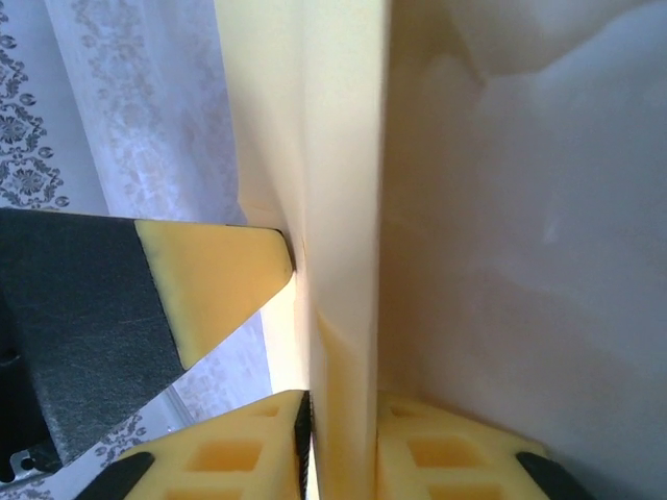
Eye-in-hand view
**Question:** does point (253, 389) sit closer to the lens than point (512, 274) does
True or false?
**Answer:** False

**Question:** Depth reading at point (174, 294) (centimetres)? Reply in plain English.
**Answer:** It's about 9.1 centimetres away.

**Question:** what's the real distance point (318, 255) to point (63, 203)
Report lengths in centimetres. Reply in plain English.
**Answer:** Straight line: 54.1 centimetres.

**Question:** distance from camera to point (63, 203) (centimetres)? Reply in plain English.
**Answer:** Looks like 49.5 centimetres.

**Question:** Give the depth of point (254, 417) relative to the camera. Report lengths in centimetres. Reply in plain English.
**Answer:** It's about 7.6 centimetres away.

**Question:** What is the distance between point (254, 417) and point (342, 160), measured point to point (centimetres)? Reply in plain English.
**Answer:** roughly 4.9 centimetres

